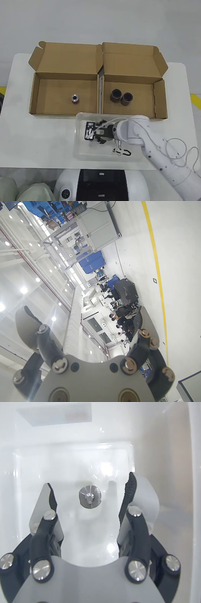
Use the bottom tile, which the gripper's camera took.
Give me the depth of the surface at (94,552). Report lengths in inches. 7.5 in
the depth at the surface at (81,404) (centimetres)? 8.7 cm
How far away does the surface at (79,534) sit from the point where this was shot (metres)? 0.186 m
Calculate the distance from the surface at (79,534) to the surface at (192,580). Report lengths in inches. 5.2 in
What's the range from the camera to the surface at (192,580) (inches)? 3.5 in
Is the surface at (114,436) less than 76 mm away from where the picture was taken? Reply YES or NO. NO
